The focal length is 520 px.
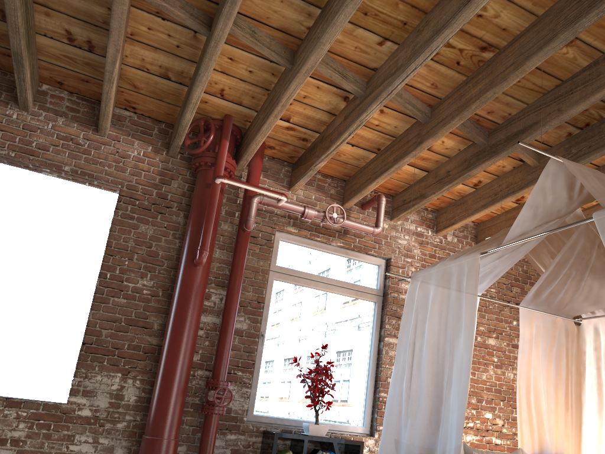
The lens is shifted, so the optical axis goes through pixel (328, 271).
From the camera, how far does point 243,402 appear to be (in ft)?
14.8

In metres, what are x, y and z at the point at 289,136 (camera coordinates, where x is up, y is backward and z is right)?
(1.22, -4.69, -0.35)

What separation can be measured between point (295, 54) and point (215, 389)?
260 centimetres

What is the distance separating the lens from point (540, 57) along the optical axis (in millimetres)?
3139

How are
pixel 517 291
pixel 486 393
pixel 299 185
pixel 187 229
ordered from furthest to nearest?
pixel 517 291 > pixel 486 393 > pixel 299 185 > pixel 187 229

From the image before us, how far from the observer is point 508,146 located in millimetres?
4084

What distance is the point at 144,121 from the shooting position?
182 inches

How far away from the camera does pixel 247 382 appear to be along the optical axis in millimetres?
4557

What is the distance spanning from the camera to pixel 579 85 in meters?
3.56

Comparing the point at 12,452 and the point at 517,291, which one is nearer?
the point at 12,452

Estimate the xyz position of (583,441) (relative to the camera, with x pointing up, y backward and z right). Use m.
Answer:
(-1.44, -4.43, 2.17)

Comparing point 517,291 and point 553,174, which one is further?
point 517,291

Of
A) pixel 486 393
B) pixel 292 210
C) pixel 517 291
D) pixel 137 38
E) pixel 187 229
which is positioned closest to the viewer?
pixel 137 38

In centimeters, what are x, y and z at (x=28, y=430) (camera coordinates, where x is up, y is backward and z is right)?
(-115, -380, -218)

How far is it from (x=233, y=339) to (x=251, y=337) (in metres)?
0.16

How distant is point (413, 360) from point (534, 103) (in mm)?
2135

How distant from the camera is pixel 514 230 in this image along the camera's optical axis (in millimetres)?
3297

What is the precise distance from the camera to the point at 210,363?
4.45m

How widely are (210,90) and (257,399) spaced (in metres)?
2.66

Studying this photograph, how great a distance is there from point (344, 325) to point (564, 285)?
2044 mm

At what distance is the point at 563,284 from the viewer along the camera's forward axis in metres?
4.19

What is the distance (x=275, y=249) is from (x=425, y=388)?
2197 mm

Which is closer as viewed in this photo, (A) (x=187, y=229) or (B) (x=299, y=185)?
(A) (x=187, y=229)
